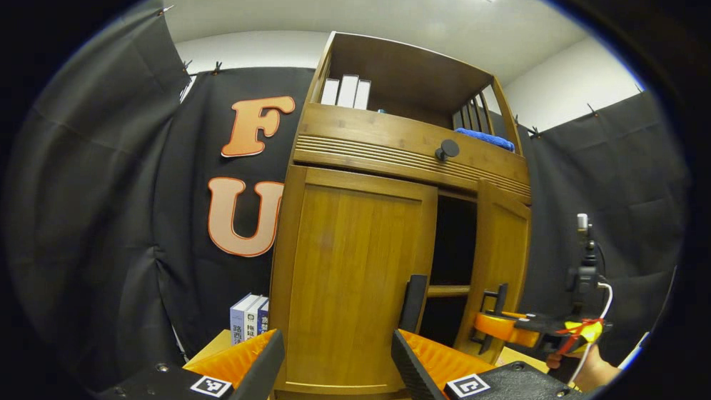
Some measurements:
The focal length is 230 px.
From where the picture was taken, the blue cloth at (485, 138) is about 48.8 cm away.
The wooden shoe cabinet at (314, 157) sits 38.6 cm from the camera.
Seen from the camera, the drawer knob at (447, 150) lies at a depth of 38.9 cm.
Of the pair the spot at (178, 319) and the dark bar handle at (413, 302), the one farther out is the spot at (178, 319).
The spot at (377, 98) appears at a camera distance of 85.5 cm.
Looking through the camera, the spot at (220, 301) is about 68.3 cm away.
